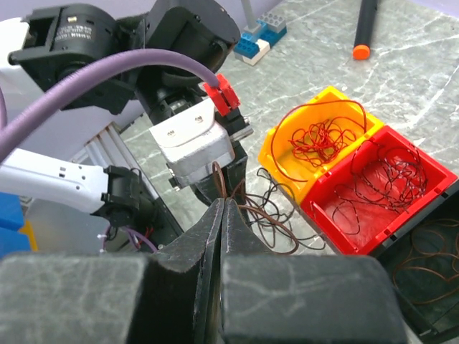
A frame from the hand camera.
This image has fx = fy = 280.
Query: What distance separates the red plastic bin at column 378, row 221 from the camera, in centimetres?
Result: 44.4 cm.
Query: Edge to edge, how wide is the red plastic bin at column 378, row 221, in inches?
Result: Probably around 4.7 in.
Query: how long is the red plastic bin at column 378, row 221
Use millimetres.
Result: 182 mm.
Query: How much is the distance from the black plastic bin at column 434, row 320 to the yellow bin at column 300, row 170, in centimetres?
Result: Approximately 29.0 cm.
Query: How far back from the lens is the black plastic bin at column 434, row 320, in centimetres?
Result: It's about 37.2 cm away.
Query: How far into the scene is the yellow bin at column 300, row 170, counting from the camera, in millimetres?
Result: Approximately 522 mm.
